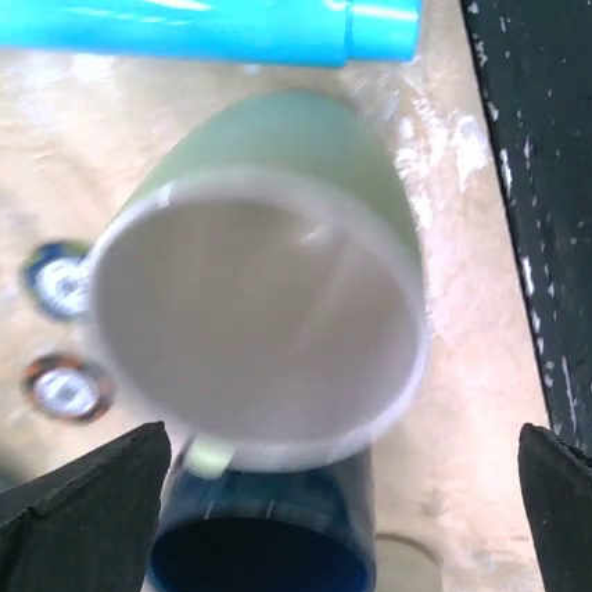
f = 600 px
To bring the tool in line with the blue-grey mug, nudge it left.
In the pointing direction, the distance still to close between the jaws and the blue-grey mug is 2.3 centimeters.
